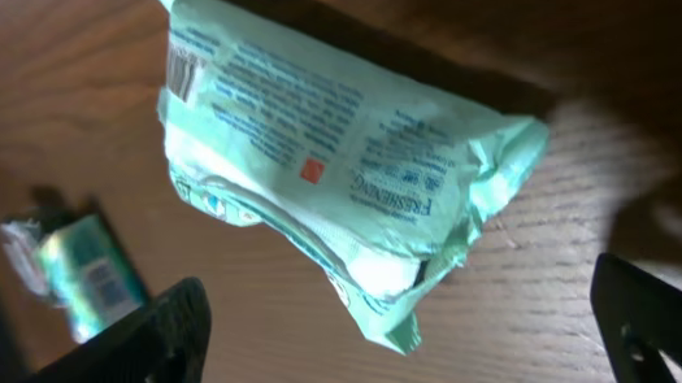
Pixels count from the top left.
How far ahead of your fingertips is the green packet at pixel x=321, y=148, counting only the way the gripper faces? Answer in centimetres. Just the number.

2.4

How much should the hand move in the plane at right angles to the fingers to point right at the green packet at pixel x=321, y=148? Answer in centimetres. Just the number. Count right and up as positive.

-1.6, 2.7

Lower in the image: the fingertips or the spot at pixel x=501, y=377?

the spot at pixel x=501, y=377

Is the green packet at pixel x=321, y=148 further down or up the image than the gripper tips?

up

